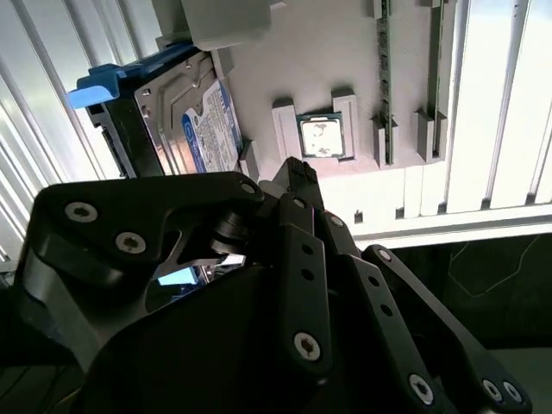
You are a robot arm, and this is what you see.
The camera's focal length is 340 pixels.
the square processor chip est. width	3.5 cm
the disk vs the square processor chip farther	the square processor chip
